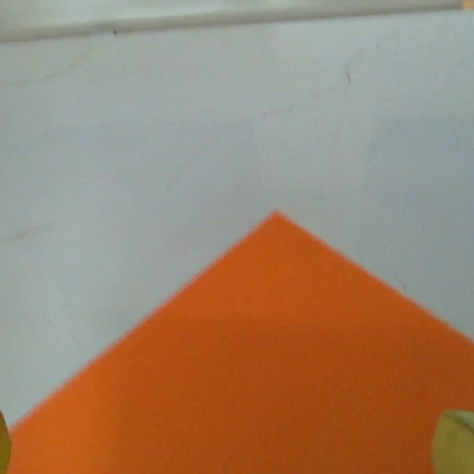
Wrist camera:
### How far does the TCP still need to travel forward to reach the level of the orange sheet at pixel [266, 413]? In centimeters, please.
6.6 cm.

### Is the gripper pointing at the orange sheet tightly enough, meaning within 2.9 cm?
No.

